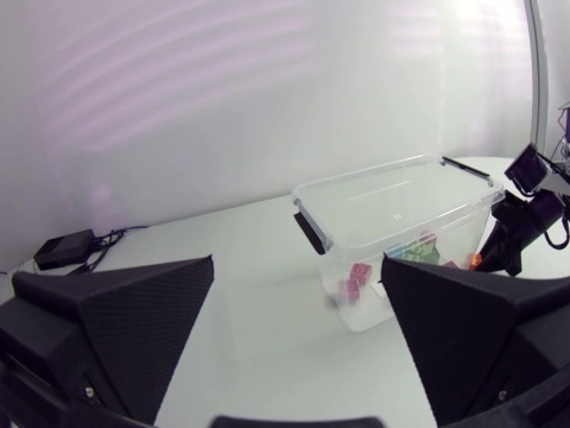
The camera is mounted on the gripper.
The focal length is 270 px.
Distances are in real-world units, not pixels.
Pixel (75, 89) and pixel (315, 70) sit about 0.736 meters from each other.
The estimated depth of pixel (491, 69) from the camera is 0.758 meters.
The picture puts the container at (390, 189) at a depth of 0.447 meters.
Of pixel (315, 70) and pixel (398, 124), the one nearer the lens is pixel (315, 70).
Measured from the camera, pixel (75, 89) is 0.562 meters away.
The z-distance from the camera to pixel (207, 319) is 0.430 meters.
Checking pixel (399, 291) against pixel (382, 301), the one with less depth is pixel (399, 291).
